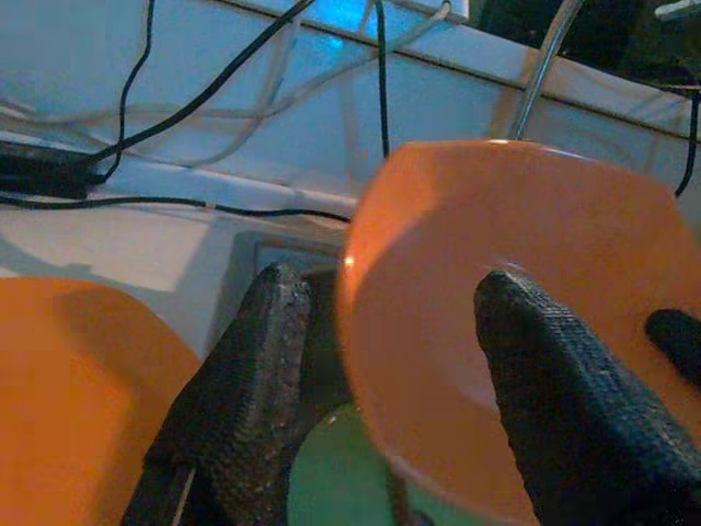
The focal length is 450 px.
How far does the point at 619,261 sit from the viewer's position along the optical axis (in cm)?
24.7

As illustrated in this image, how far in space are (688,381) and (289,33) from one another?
40.5 centimetres

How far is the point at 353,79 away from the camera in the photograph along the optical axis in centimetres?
45.3

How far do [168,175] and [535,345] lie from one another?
45.3cm

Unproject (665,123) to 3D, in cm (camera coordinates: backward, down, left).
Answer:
(-50.7, -16.9, -36.7)

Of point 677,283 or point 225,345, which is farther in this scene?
point 677,283

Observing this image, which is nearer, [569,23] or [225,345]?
[225,345]

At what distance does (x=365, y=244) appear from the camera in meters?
0.191

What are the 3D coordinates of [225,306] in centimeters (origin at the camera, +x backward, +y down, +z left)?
(-30.9, 2.8, 9.0)

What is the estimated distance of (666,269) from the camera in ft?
0.779

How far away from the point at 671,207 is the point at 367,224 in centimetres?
17.8

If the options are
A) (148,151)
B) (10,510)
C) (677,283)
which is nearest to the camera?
(10,510)

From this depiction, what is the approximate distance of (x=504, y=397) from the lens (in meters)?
0.082

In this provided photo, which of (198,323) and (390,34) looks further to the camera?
(390,34)

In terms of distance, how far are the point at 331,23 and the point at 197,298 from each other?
0.293 m

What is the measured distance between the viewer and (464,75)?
1.538 feet

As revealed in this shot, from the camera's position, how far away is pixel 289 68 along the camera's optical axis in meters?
0.434

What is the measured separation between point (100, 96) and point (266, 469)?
457 millimetres

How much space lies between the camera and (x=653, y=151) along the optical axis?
53.7 cm

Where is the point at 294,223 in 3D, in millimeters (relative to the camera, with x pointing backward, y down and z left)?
(-486, -48, 65)

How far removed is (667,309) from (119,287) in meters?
0.332

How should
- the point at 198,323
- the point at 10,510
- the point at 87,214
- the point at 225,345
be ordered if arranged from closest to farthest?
the point at 225,345 → the point at 10,510 → the point at 198,323 → the point at 87,214

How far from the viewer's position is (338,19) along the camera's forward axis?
41.5 cm
